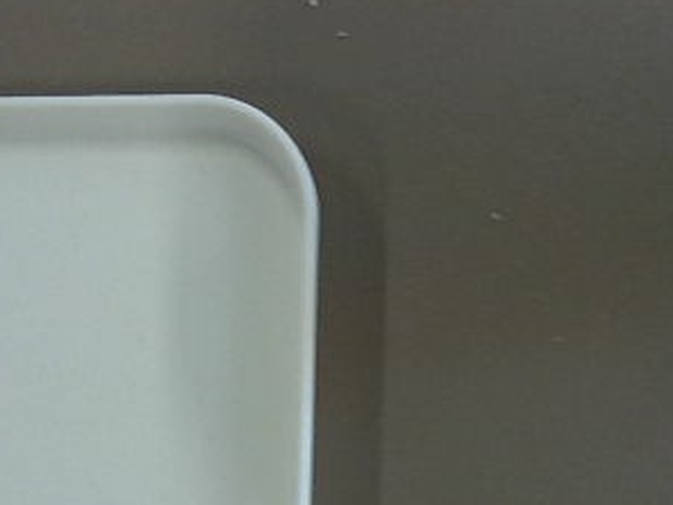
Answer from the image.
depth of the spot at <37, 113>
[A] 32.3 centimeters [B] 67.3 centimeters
A
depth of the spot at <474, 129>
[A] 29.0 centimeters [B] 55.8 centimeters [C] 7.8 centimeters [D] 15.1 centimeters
A
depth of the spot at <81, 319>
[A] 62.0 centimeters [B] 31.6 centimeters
B
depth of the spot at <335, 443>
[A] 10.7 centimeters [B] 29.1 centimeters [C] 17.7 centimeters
B
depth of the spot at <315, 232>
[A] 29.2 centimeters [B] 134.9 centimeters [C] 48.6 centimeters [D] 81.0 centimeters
A
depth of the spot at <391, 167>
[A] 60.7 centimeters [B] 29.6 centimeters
B
